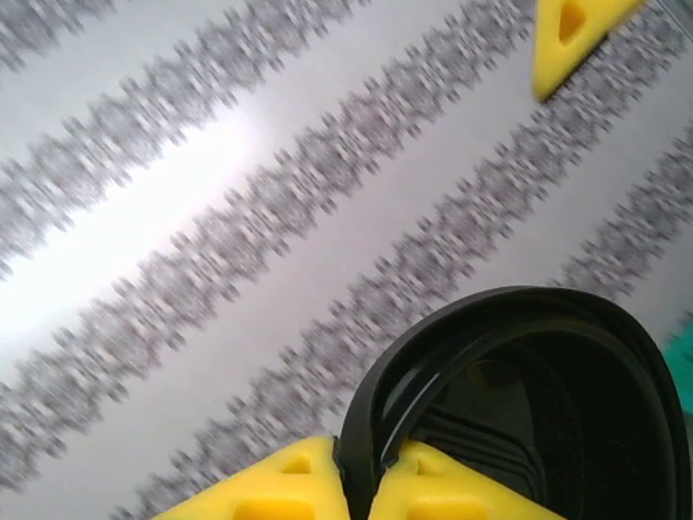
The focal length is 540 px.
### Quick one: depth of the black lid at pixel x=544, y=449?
approx. 12.7 centimeters

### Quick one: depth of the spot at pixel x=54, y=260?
approx. 44.8 centimeters

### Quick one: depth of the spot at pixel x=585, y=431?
approx. 12.6 centimeters

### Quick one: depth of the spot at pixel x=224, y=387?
approx. 45.4 centimeters

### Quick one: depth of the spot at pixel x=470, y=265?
approx. 52.2 centimeters

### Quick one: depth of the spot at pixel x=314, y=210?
approx. 50.2 centimeters

